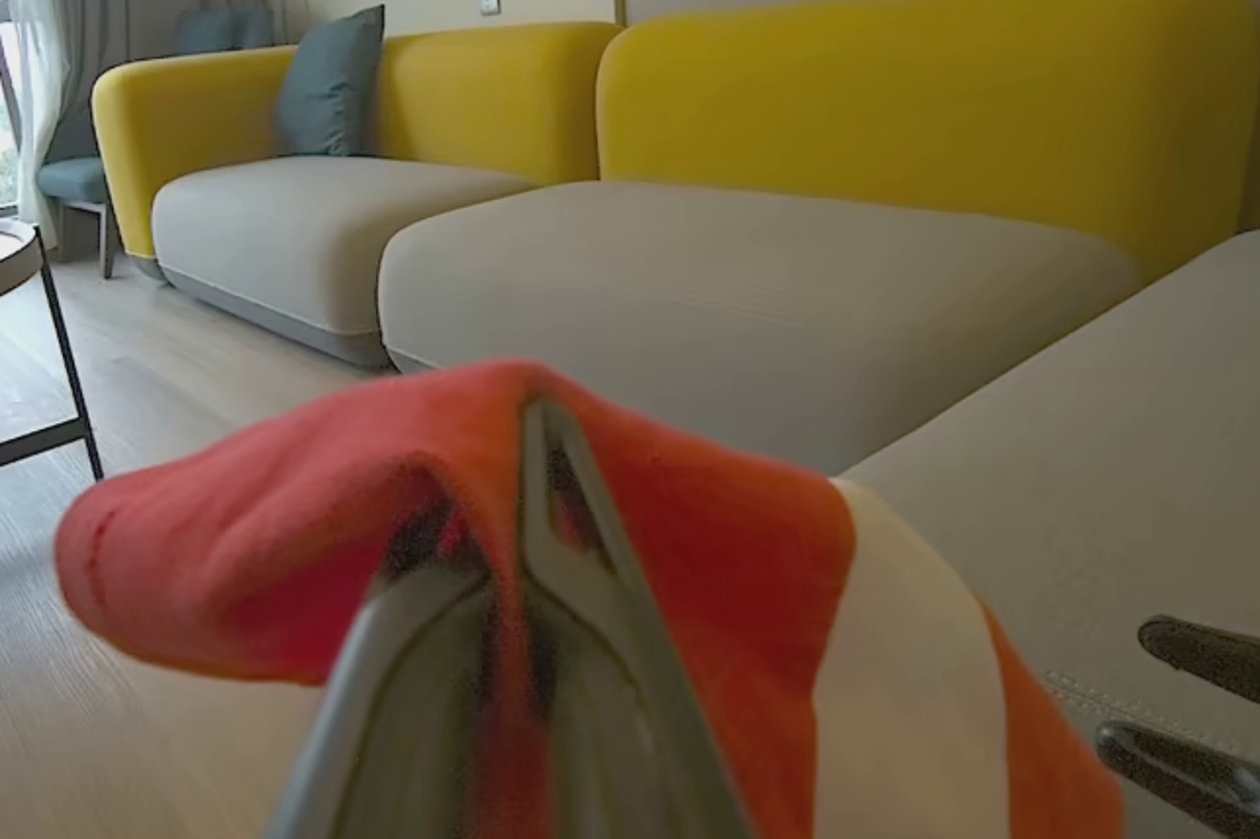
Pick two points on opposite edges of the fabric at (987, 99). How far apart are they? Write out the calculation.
Actual size ≈ 109.4 cm
Opposite edges: (615, 41), (1248, 141)
Apparent size = √((1248 - 615)² + (141 - 41)²) = 641 px
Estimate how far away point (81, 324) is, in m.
2.475
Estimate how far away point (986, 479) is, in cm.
63.5
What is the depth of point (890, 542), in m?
0.130
